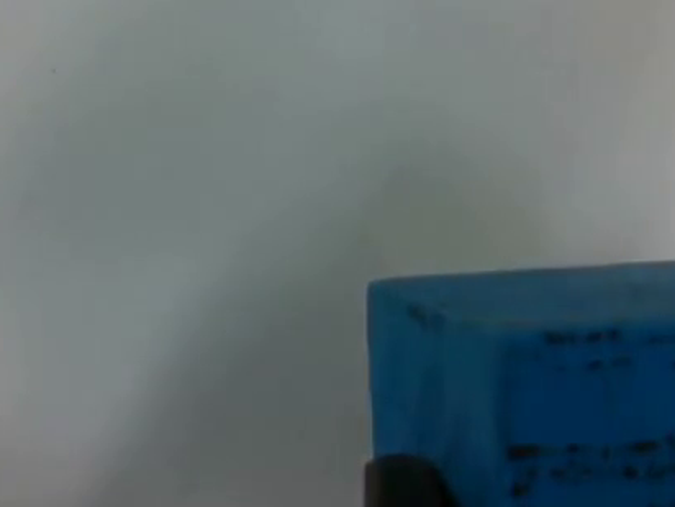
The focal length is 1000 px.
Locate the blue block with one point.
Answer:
[588, 438]

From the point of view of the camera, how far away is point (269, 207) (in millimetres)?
189

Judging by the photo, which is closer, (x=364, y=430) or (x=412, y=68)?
(x=364, y=430)

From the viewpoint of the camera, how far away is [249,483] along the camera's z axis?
17.3 cm

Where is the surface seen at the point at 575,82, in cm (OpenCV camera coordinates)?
(4.8, -3.5, 20.7)

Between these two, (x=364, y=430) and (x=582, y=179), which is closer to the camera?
(x=364, y=430)

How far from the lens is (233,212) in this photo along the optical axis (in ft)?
0.615

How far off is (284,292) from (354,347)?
0.016 metres

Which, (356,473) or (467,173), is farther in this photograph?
(467,173)

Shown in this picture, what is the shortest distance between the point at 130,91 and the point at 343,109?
0.137 feet

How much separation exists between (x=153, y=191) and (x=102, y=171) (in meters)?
0.010

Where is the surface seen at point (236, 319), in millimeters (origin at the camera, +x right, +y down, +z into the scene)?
(-18, 12, 181)

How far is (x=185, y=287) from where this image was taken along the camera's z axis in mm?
181

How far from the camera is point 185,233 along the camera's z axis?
18.4cm

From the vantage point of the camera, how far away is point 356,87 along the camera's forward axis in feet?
0.657

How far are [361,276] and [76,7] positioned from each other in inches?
3.02

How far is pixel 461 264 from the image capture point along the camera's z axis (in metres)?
0.193

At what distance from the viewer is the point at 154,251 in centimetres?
18.2
